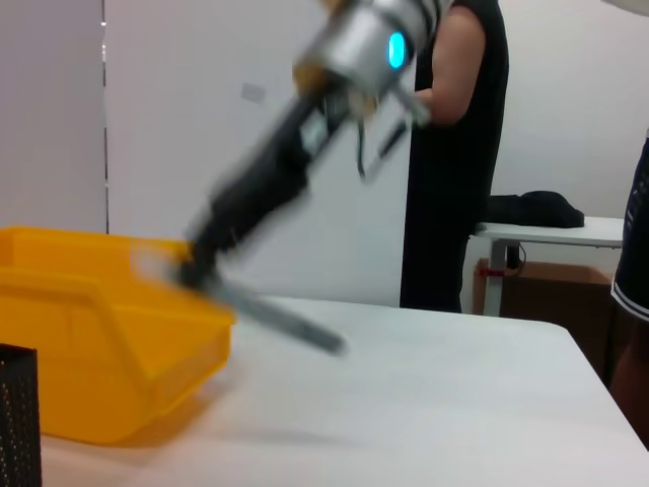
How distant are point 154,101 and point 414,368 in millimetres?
491

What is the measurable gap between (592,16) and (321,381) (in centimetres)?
234.5

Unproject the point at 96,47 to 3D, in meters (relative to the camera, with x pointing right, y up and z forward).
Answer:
(-0.284, 0.256, 0.802)

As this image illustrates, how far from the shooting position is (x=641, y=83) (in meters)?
2.412

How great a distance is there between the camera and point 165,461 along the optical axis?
410mm

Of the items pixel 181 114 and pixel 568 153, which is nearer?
pixel 181 114

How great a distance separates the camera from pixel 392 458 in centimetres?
42.6

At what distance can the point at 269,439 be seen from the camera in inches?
17.47

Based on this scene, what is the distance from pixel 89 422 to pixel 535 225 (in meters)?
1.816

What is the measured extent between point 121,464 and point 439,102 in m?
1.027

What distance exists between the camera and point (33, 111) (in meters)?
0.688

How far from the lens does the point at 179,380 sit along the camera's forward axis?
42.8 cm

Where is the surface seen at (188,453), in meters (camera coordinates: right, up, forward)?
(-0.088, -0.140, 0.421)

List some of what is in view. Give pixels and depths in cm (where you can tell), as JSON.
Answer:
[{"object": "person", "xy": [451, 152], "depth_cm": 133.5}, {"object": "glue", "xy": [289, 319]}]

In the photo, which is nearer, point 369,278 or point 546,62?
point 369,278

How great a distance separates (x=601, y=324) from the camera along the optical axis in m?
2.292

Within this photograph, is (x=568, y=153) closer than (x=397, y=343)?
No

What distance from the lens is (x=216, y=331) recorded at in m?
0.480
